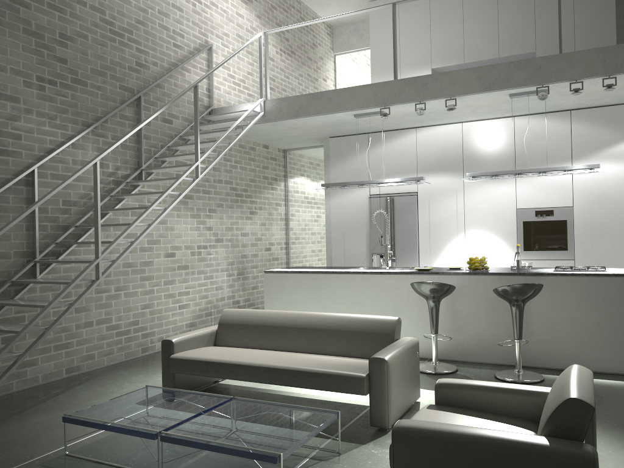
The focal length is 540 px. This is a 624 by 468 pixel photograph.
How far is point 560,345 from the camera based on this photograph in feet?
17.8

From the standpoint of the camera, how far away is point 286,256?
384 inches

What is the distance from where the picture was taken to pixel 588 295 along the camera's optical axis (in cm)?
531

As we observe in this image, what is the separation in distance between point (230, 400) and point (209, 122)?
4.86m

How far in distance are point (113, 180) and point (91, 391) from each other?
2.41 metres

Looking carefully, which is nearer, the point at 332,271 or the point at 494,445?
the point at 494,445

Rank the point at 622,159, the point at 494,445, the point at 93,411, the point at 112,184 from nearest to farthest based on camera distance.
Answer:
the point at 494,445
the point at 93,411
the point at 112,184
the point at 622,159

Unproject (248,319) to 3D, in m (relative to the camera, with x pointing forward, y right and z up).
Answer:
(5.11, -0.60, -0.80)

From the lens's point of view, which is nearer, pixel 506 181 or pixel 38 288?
pixel 38 288

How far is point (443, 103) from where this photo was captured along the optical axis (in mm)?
6649

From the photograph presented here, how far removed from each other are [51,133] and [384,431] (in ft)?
14.2

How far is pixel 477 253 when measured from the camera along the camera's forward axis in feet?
25.0

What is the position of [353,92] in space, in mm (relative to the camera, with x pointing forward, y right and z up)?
(6862, 522, 1799)

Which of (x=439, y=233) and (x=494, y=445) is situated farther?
(x=439, y=233)

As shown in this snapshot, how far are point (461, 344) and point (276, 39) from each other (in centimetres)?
640

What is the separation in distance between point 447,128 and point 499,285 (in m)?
2.97

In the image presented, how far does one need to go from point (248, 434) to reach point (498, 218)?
5.45 meters

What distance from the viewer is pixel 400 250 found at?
8.11 meters

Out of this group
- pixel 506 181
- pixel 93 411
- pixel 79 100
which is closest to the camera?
pixel 93 411

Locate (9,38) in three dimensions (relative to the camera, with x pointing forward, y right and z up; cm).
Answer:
(513, -287, 186)

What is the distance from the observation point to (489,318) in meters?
5.74

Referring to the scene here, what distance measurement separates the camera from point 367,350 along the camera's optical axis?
4.50 meters

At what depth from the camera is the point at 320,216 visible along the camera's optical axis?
373 inches
